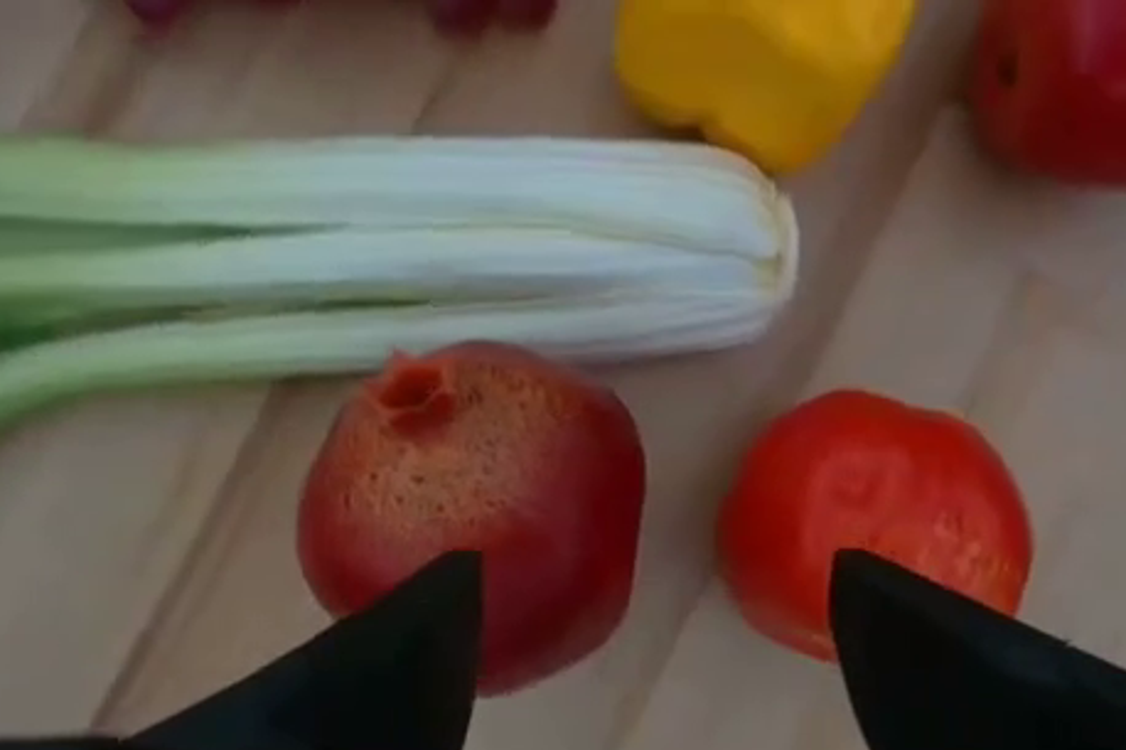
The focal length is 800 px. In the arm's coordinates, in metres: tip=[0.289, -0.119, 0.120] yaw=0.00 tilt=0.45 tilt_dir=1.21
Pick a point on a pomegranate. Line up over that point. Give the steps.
Pomegranate: pixel (473, 502)
Going straight down, the gripper lands at: (603, 562)
Offset right in the picture ≈ -0.026 m
Offset up in the picture ≈ 0.012 m
Picture right, in the arm's axes = (cos(yaw), sin(yaw)) = (cos(0.00), sin(0.00)) = (1.000, 0.000)
Picture up, in the arm's axes = (-sin(yaw), cos(yaw)) = (0.000, 1.000)
Move = offset right × picture right + offset up × picture up = -0.026 × (1.000, 0.000) + 0.012 × (0.000, 1.000) = (-0.026, 0.012) m
Target = tip + move = (0.289, -0.119) + (-0.026, 0.012) = (0.263, -0.107) m
Length of the move = √((-0.026)² + 0.012²) = 0.029 m
Lined up already (within 0.02 m)? 0.029 ≥ 0.02, so no
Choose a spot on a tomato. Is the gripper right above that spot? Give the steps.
Tomato: pixel (871, 515)
Going straight down, the gripper lands at: (603, 562)
Offset right in the picture ≈ 0.061 m
Offset up in the picture ≈ 0.009 m
Picture right, in the arm's axes = (cos(yaw), sin(yaw)) = (cos(0.00), sin(0.00)) = (1.000, 0.000)
Picture up, in the arm's axes = (-sin(yaw), cos(yaw)) = (0.000, 1.000)
Move = offset right × picture right + offset up × picture up = 0.061 × (1.000, 0.000) + 0.009 × (0.000, 1.000) = (0.061, 0.009) m
Target = tip + move = (0.289, -0.119) + (0.061, 0.009) = (0.350, -0.110) m
Length of the move = √(0.061² + 0.009²) = 0.062 m
Lined up (within 0.02 m)? 0.062 ≥ 0.02, so no
